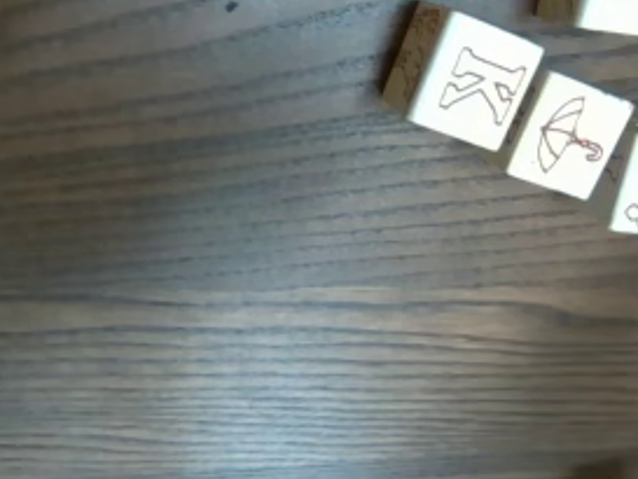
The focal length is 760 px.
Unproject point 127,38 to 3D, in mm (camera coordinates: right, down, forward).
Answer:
(-52, -55, 214)

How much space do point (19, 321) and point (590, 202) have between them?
7.45 inches

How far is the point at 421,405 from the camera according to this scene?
0.278m

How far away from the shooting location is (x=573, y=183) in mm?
222

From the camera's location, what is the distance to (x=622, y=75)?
244 mm

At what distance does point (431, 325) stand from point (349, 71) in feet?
0.306

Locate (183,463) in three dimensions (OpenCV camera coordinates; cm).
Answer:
(-4.9, 8.1, 26.8)

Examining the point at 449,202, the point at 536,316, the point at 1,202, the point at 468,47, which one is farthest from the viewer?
the point at 536,316

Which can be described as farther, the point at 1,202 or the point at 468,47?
the point at 1,202

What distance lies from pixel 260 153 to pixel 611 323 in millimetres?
147

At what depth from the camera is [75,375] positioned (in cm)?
24.8

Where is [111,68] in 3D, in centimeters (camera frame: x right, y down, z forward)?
(-5.8, -4.7, 21.6)

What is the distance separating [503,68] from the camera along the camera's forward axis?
8.07 inches

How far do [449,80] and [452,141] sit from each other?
0.135 feet

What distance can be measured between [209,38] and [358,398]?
0.133 m

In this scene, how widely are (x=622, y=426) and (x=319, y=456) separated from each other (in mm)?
125

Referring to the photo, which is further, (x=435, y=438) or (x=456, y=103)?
(x=435, y=438)

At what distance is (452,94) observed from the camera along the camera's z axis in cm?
20.5

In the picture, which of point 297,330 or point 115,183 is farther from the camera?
point 297,330

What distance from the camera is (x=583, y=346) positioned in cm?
28.1

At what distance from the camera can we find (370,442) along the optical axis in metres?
0.280

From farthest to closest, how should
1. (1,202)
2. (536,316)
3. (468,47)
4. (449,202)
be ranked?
(536,316) → (449,202) → (1,202) → (468,47)

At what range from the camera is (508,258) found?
26.1cm
